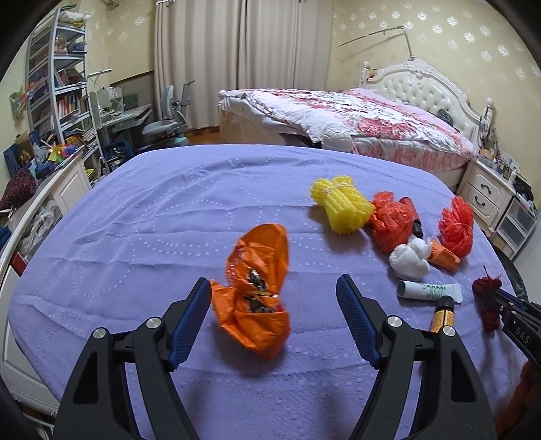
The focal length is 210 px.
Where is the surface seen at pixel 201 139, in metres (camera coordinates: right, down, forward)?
(-0.926, -1.124, 2.389)

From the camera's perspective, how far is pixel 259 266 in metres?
0.129

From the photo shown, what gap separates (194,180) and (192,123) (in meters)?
2.672

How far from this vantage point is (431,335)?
6.0 centimetres

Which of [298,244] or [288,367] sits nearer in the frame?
[288,367]

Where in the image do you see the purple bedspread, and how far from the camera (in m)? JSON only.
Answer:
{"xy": [135, 237], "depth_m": 0.208}

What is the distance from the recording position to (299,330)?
0.145 metres

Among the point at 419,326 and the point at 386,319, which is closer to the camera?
the point at 386,319

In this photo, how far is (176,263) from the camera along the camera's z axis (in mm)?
185

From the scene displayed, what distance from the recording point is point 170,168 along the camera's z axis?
345 millimetres

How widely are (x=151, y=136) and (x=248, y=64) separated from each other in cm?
153.1

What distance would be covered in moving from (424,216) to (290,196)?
211 millimetres

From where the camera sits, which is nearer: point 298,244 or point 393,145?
point 298,244

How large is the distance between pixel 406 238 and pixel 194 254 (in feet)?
0.725

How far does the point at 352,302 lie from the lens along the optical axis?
0.091 meters

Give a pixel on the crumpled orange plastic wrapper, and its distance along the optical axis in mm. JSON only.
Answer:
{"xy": [259, 294], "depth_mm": 121}

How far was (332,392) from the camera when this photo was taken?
0.349 ft

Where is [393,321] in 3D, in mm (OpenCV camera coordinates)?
(49, 38, 69)

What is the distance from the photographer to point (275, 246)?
14.1 cm
